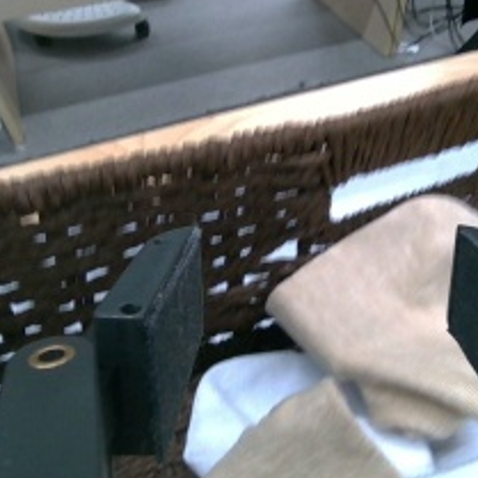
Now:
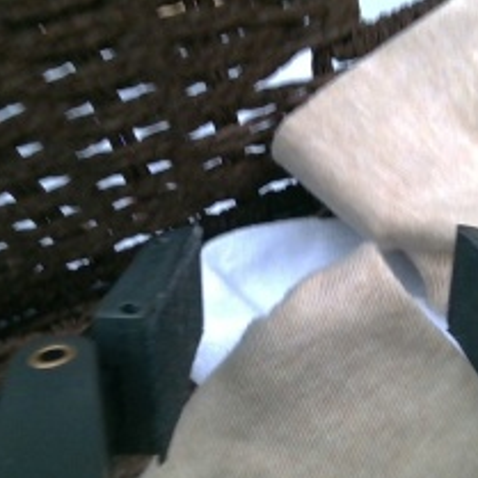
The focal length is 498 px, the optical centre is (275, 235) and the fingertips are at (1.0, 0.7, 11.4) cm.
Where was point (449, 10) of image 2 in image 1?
[389, 218]
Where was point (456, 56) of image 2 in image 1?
[394, 248]
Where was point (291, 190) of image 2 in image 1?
[275, 329]
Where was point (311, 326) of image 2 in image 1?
[288, 433]
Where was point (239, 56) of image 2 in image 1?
[249, 243]
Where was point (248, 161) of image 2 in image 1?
[247, 309]
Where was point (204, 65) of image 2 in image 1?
[226, 249]
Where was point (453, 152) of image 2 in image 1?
[391, 314]
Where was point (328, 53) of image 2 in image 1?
[308, 242]
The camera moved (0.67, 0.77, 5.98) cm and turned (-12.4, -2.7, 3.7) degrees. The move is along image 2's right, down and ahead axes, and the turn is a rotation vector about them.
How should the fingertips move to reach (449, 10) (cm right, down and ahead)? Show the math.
Match in image 1: (389, 218)
Lens distortion: small
Without the rotation = (389, 218) rotated by (12.4, 2.7, -3.7) degrees = (413, 98)
Disparity in y = 98 − 10 = 88 px
Pixels from centre = 98 − 235 = -137 px
Depth = (focal length × move down − pixels from centre × move ahead) ÷ disparity = (498 × 0.77 − (-137) × 5.98) ÷ 88 = (383.46 − (-819.26)) ÷ 88 = 1202.72 ÷ 88 = 13.7 cm
Right of the camera = (x − centre x) × depth ÷ focal length = (449 − 275) × 13.7 ÷ 498 = 4.8 cm
Down from the camera = (y − centre y) × depth ÷ focal length = (10 − 235) × 13.7 ÷ 498 = -6.2 cm
Offset = (right, down, depth) − fingertips = (4.8, -6.2, 13.7) − (1.0, 0.7, 11.4) = (3.8, -6.9, 2.3) cm
Would the fingertips close on that exact spot? no
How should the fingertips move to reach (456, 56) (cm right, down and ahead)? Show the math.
Match in image 1: (394, 248)
Lens distortion: small
Without the rotation = (394, 248) rotated by (12.4, 2.7, -3.7) degrees = (419, 130)
Disparity in y = 130 − 56 = 74 px
Pixels from centre = 130 − 235 = -105 px
Depth = (focal length × move down − pixels from centre × move ahead) ÷ disparity = (498 × 0.77 − (-105) × 5.98) ÷ 74 = (383.46 − (-627.9)) ÷ 74 = 1011.36 ÷ 74 = 13.7 cm
Right of the camera = (x − centre x) × depth ÷ focal length = (456 − 275) × 13.7 ÷ 498 = 5.0 cm
Down from the camera = (y − centre y) × depth ÷ focal length = (56 − 235) × 13.7 ÷ 498 = -4.9 cm
Offset = (right, down, depth) − fingertips = (5.0, -4.9, 13.7) − (1.0, 0.7, 11.4) = (4.0, -5.6, 2.3) cm
Would the fingertips close on that exact spot? no
